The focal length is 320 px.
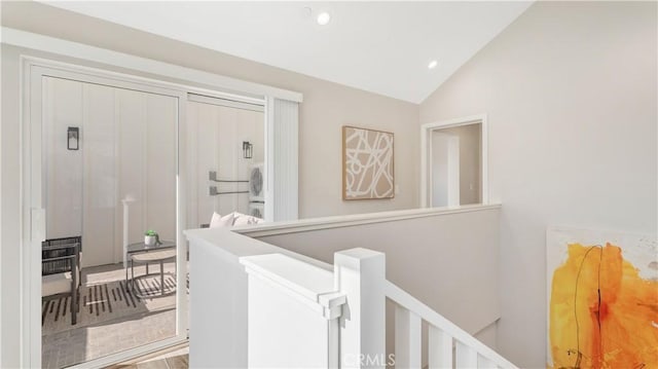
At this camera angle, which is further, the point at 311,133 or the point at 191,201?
the point at 311,133

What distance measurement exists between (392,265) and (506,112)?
230cm

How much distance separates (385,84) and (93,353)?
3.70 metres

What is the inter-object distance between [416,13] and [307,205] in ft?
6.91

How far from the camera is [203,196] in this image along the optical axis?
2.89 metres

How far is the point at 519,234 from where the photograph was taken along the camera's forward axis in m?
3.31

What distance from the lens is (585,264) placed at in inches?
113

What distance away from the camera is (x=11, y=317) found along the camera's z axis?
2.00m

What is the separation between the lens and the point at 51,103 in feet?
7.13

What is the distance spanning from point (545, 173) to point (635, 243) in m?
0.88

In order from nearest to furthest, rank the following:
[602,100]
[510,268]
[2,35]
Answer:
[2,35]
[602,100]
[510,268]

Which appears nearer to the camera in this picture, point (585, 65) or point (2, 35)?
point (2, 35)

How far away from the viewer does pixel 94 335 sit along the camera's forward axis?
7.76 ft

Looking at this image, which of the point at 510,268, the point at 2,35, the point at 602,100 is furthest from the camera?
the point at 510,268

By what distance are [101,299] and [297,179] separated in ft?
6.08

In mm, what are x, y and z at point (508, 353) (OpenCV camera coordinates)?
(1883, 1770, 3393)

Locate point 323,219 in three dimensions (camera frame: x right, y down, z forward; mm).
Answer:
(-33, 206, 1907)

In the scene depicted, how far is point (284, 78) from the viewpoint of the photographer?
10.4 ft

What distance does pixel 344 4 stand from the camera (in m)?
2.73

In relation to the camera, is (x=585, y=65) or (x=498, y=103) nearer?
(x=585, y=65)

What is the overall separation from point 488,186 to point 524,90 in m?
1.04

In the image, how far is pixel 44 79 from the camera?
7.02ft

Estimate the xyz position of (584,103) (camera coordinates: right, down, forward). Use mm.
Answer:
(2303, -732, 2914)
